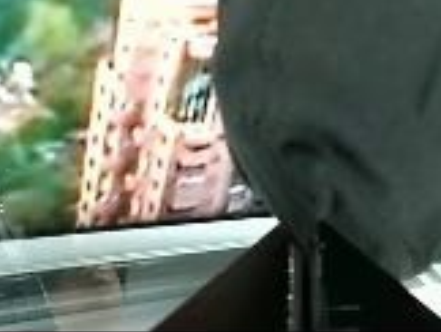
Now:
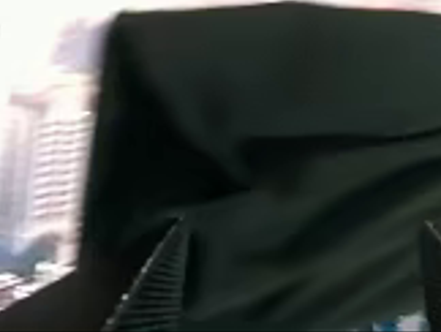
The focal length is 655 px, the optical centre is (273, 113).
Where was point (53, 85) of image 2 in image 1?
out of view
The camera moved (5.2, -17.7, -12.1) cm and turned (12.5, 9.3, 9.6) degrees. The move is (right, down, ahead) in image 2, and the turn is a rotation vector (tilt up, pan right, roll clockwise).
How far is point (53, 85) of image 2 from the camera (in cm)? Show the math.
Same point in image 1: out of view, so can't triangulate
Estimated depth ≈ 22.8 cm
